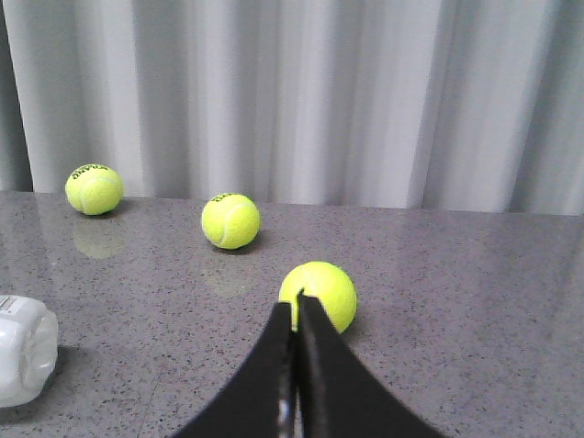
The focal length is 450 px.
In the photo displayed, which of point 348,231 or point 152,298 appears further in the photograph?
point 348,231

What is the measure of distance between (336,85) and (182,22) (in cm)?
22.7

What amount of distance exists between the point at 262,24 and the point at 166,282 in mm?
372

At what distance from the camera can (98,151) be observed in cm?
68.1

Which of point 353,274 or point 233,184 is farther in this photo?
point 233,184

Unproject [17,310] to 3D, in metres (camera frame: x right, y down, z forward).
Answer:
(-0.181, 0.061, 0.302)

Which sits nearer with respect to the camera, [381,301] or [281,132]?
[381,301]

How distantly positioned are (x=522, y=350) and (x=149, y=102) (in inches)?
21.03

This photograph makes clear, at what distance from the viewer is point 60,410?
318 millimetres

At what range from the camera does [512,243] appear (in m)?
0.608

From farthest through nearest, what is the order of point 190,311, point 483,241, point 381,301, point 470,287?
point 483,241 → point 470,287 → point 381,301 → point 190,311

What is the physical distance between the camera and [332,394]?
0.073 meters

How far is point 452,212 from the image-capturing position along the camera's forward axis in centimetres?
70.0

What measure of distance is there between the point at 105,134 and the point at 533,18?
2.003 feet

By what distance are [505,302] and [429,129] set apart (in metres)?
0.286

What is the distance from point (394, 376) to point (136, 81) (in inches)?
19.09

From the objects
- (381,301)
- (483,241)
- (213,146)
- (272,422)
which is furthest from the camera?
(213,146)

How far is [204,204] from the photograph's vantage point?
0.669 metres

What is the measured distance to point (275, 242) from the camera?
22.38 inches

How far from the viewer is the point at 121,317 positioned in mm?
415

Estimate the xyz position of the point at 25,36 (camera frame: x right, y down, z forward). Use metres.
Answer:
(-0.347, -0.238, 0.586)

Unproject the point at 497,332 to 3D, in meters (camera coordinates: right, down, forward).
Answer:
(0.191, 0.106, 0.428)

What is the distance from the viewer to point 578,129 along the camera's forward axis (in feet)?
2.174
